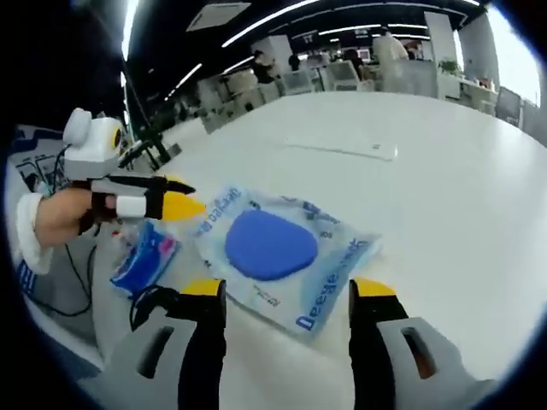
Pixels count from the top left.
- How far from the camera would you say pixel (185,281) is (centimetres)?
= 18.0
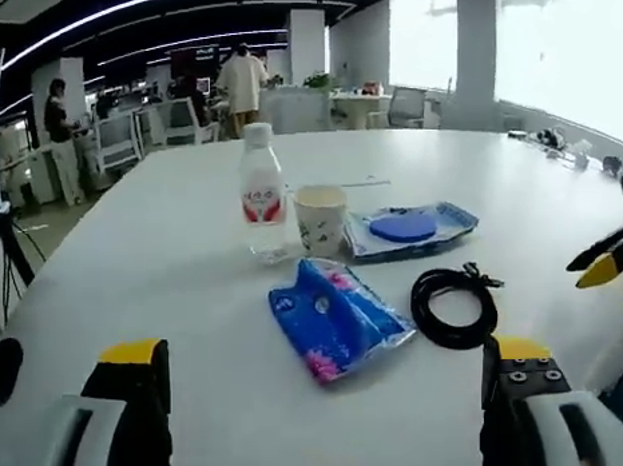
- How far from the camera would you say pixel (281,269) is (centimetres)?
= 36.1
